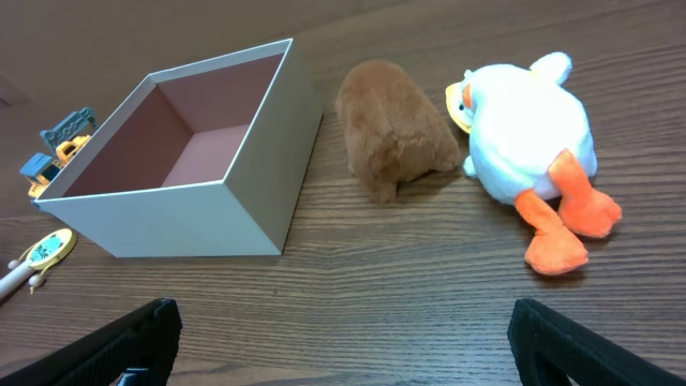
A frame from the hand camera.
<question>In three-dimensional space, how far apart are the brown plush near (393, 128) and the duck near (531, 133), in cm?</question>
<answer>8.6cm</answer>
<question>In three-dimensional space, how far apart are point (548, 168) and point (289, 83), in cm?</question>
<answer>22.3cm</answer>
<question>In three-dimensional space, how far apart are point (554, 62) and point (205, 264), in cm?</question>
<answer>30.9cm</answer>
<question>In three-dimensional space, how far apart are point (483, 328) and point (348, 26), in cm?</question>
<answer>48.5cm</answer>
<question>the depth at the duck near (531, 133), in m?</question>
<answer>0.210m</answer>
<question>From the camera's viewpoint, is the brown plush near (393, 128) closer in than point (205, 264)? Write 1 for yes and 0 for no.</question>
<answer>1</answer>
